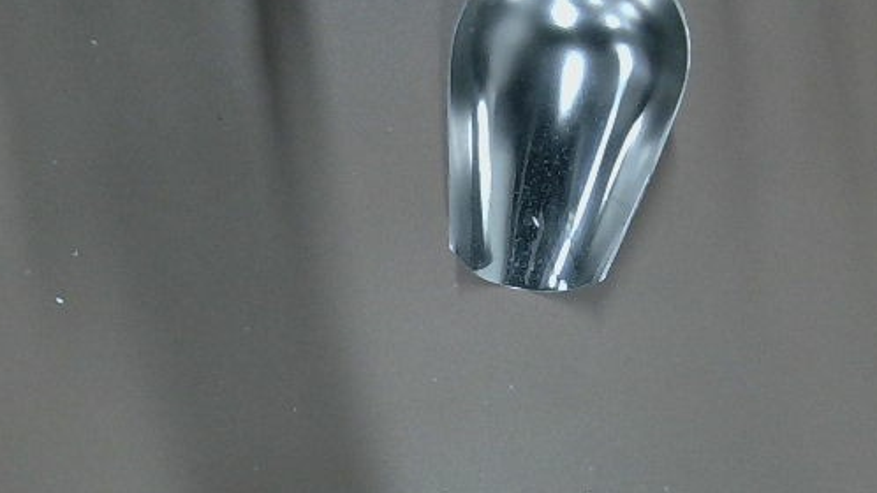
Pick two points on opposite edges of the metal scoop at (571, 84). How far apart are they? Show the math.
Real size ≈ 9.6 cm
Endpoints: (449, 84), (684, 84)
Size in the image = 684 - 449 = 235 px
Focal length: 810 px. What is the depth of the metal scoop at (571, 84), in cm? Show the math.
Depth = focal length · real size / size in the image = 810 · 9.6 / 235 = 33.1 cm
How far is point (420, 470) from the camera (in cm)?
38.0
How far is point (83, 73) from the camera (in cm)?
36.5
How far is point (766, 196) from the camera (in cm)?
37.0
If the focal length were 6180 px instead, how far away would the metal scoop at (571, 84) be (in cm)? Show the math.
Depth = focal length · real size / size in the image = 6180 · 9.6 / 235 = 252.5 cm
